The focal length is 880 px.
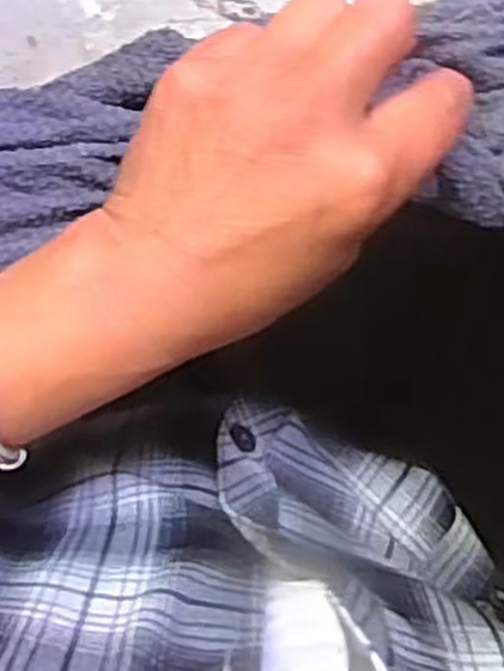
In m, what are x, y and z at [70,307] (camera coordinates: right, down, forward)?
(-0.057, -0.009, 0.271)

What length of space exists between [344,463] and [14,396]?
205 mm

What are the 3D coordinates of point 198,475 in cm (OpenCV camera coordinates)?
(-2.3, 5.6, 37.4)

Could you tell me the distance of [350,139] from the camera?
0.25m

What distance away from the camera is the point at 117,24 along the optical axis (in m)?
0.35

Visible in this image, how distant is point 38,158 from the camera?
0.30m

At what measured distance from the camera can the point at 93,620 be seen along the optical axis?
27.0 cm

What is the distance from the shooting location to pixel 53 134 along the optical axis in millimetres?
301

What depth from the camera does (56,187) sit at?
1.003ft

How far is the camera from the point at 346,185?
25.3cm

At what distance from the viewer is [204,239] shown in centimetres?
26.4

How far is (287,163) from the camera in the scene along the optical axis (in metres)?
0.25

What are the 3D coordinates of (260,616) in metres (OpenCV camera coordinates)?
(0.001, 0.084, 0.285)
